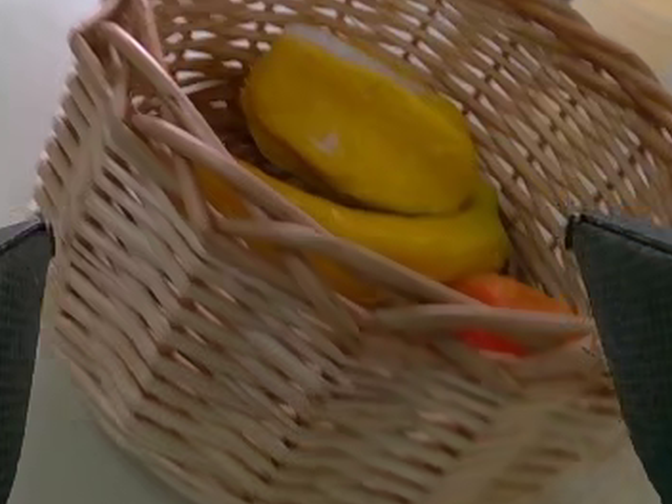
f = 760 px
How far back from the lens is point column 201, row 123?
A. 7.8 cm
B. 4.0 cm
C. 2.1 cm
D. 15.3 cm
D. 15.3 cm
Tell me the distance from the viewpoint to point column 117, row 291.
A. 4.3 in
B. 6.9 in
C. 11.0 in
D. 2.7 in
B. 6.9 in
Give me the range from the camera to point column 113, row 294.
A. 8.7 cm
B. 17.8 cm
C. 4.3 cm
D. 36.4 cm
B. 17.8 cm
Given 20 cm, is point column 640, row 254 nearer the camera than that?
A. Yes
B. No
A. Yes
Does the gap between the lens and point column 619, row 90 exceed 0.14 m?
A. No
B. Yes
B. Yes
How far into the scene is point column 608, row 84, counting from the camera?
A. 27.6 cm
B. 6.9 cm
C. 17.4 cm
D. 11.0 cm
A. 27.6 cm
